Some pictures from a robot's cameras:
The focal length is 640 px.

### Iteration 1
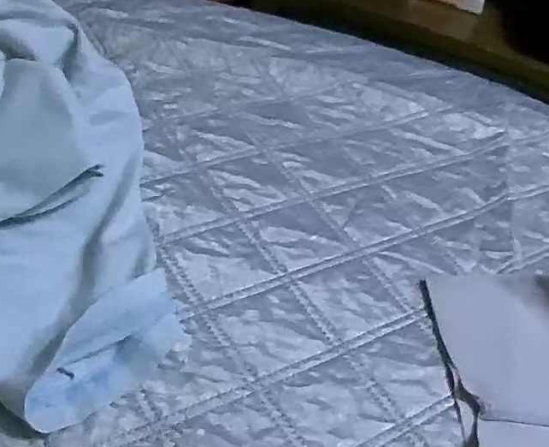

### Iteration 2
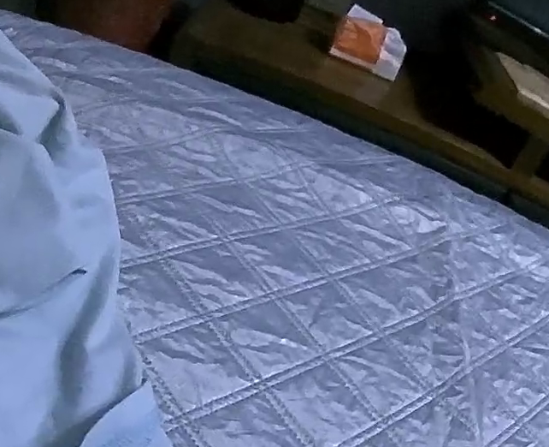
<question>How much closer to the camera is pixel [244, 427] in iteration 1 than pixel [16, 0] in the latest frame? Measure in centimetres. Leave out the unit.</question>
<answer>78.7</answer>
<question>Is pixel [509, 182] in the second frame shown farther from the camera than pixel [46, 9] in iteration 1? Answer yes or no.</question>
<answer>yes</answer>
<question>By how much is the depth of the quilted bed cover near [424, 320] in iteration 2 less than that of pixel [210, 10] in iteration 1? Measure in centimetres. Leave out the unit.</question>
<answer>14.3</answer>
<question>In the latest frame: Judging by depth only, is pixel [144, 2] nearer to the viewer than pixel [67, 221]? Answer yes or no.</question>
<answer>no</answer>
